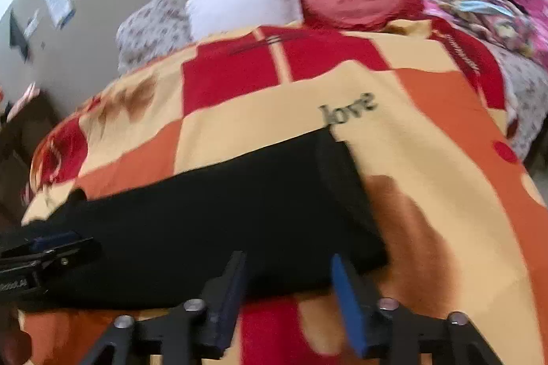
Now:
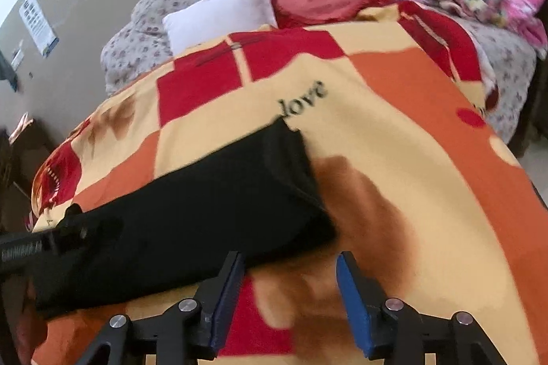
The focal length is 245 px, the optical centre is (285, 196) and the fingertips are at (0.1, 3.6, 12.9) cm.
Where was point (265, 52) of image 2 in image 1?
[307, 51]
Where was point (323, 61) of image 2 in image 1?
[369, 71]
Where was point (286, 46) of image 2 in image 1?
[330, 49]
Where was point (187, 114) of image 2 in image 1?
[215, 106]
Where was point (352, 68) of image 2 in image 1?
[397, 83]
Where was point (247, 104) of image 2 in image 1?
[284, 104]
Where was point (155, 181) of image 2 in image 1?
[177, 175]
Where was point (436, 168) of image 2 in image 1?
[483, 202]
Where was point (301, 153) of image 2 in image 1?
[351, 167]
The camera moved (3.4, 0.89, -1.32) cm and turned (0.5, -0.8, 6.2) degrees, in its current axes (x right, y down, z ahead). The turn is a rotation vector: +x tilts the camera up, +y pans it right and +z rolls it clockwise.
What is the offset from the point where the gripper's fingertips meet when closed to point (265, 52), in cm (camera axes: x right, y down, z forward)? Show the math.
Match in image 1: (307, 51)
Lens distortion: too large to triangulate
Depth ~ 26.8 cm
Right of the camera ~ -2.5 cm
Down from the camera ~ -18.1 cm
From the fingertips = (right, down, depth) - fingertips = (-2.5, -18.1, 26.8) - (0.1, 3.6, 12.9) = (-2.6, -21.7, 13.9) cm
Would closing now pinch that exact spot? no
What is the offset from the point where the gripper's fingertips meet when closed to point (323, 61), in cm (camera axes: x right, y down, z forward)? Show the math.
Match in image 1: (369, 71)
Lens distortion: too large to triangulate
Depth ~ 22.3 cm
Right of the camera ~ 3.9 cm
Down from the camera ~ -13.9 cm
From the fingertips = (right, down, depth) - fingertips = (3.9, -13.9, 22.3) - (0.1, 3.6, 12.9) = (3.8, -17.5, 9.4) cm
Would closing now pinch that exact spot? no
